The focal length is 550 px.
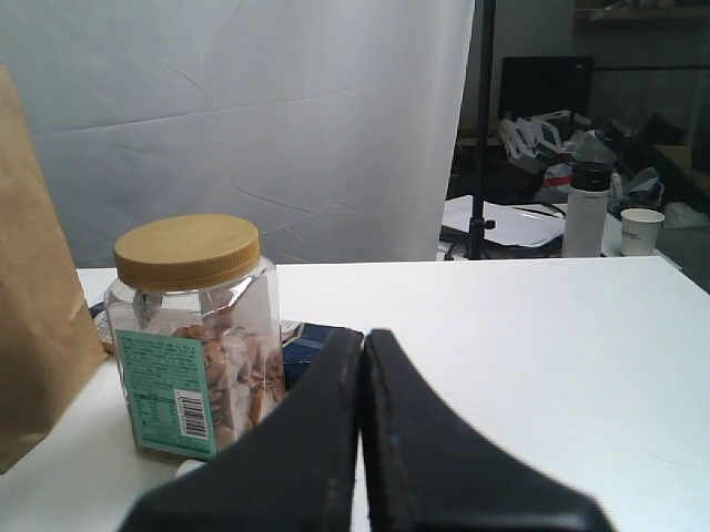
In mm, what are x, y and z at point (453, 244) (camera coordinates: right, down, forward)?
(197, 1, 1083)

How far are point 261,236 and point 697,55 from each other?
3383 mm

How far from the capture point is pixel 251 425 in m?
0.410

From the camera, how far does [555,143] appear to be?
304.7 cm

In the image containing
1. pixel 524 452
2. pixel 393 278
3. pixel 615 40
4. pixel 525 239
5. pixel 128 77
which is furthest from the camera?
pixel 615 40

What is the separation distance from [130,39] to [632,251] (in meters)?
0.993

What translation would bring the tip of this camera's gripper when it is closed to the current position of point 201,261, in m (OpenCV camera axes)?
(-0.098, -0.023, 0.224)

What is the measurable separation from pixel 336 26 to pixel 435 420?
0.945 m

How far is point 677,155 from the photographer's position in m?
2.880

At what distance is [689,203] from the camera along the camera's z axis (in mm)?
2345

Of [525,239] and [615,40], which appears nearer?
[525,239]

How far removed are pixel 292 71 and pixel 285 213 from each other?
0.258 meters

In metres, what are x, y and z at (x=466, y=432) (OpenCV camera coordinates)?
(0.015, 0.026, 0.075)

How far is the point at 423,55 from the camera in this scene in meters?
0.944

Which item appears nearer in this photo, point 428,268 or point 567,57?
point 428,268

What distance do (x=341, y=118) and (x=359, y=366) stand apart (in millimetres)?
919

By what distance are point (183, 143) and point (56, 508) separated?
28.65 inches

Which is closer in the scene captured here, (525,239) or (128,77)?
(128,77)

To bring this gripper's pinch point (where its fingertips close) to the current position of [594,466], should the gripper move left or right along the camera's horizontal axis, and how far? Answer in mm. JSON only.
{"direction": "right", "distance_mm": 165}

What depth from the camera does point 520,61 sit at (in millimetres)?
3424

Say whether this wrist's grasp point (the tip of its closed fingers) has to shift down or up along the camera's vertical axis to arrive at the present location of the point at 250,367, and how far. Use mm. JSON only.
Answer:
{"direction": "down", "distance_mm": 55}

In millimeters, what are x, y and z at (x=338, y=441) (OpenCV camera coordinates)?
(-2, 26, 72)

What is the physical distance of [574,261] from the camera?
2.290ft

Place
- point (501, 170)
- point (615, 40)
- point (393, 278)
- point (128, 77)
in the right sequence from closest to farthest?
point (393, 278)
point (128, 77)
point (501, 170)
point (615, 40)

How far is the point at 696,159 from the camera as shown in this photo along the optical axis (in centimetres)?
306.3

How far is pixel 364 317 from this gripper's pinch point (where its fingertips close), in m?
0.461

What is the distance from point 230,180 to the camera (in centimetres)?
101.5
